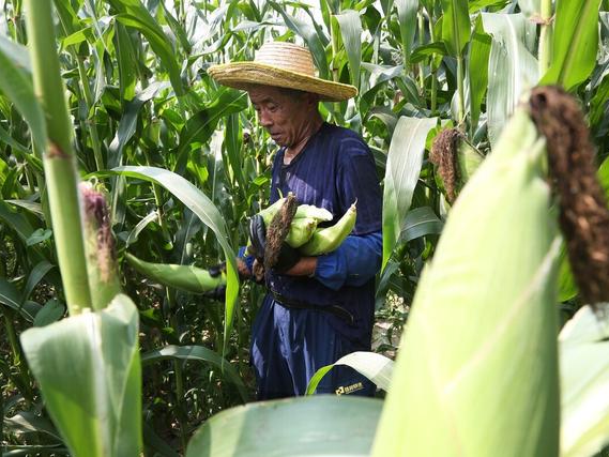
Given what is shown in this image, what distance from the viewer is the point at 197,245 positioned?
2.75 metres

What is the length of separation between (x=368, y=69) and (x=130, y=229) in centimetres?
108

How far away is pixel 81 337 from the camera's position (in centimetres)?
42

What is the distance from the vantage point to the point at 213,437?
473 mm

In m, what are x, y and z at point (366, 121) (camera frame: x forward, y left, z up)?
(2.25, -0.24, 0.42)

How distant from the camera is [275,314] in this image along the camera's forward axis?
74.4 inches

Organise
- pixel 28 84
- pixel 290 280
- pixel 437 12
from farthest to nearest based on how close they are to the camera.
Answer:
pixel 437 12
pixel 290 280
pixel 28 84

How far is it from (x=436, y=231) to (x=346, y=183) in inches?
11.8

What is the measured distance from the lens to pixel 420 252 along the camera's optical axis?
241cm

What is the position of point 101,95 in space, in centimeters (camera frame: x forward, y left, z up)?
(179, 64, 42)

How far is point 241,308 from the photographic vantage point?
2.86 metres

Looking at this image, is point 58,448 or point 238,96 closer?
point 58,448

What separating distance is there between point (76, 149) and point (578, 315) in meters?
1.72

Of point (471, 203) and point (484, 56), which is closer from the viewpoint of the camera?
point (471, 203)

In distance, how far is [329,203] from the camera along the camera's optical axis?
66.7 inches

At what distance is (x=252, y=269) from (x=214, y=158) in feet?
2.40

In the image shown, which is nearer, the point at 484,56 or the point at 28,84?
the point at 28,84

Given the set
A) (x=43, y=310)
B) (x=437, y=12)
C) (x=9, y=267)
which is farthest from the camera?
(x=9, y=267)

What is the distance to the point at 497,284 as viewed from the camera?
29cm

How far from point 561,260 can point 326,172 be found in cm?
100

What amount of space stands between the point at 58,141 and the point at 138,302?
1853mm

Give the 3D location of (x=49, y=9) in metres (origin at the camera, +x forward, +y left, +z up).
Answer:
(0.39, 0.17, 0.15)

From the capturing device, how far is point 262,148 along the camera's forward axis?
9.94 ft
